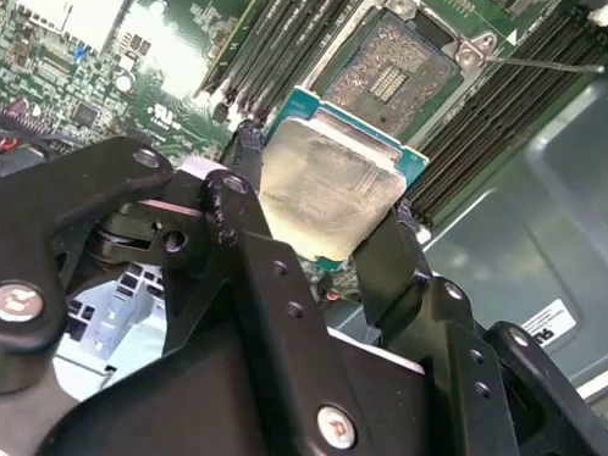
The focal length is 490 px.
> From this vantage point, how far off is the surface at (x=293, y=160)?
Roughly 137 millimeters from the viewpoint.
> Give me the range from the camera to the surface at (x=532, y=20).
247 millimeters from the camera.
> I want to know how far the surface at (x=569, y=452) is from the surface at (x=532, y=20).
My estimate is 225 millimeters.
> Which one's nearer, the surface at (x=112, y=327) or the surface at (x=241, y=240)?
the surface at (x=241, y=240)
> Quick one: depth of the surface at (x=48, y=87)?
Looks like 264 millimeters.
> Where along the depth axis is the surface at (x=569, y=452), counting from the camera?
About 91 millimeters from the camera.
